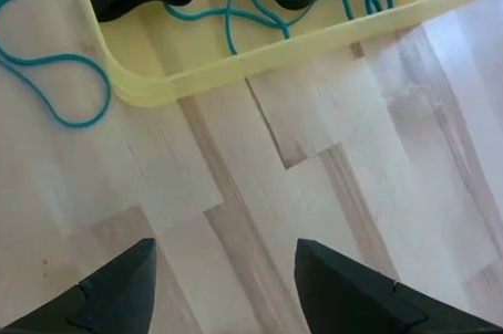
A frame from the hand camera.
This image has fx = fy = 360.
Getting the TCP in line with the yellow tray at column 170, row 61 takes 2.7 centimetres left and 5.6 centimetres up.
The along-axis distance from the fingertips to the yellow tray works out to 12.1 centimetres.
